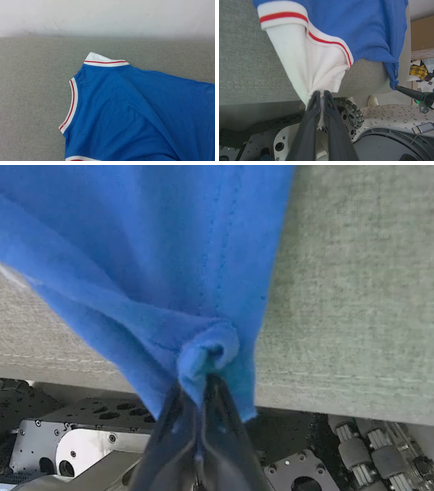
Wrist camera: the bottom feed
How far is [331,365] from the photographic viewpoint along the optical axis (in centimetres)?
10.9

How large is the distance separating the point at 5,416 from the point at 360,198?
0.575 m

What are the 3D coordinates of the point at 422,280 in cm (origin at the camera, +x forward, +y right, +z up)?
(8.6, 4.7, 1.1)

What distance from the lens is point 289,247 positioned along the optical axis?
0.298ft

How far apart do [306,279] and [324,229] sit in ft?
0.045

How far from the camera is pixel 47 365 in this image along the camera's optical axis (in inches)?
6.47

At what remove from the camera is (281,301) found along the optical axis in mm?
100

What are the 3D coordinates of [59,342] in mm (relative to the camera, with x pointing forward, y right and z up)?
(151, -66, -6)

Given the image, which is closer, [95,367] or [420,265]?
[420,265]

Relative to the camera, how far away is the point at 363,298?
9.4cm

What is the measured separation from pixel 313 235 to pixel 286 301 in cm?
1.9

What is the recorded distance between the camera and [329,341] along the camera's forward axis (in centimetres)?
10.5

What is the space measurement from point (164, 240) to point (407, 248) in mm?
58

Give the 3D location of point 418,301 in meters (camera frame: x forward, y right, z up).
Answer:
(0.089, 0.048, 0.006)

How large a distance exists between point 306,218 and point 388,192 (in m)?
0.017

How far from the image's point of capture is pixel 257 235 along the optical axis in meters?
0.087

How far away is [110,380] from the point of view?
155 mm

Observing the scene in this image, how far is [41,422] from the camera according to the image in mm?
489

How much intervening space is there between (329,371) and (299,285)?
0.099 ft

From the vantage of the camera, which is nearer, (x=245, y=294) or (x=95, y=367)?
(x=245, y=294)

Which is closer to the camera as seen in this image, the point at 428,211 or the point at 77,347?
the point at 428,211
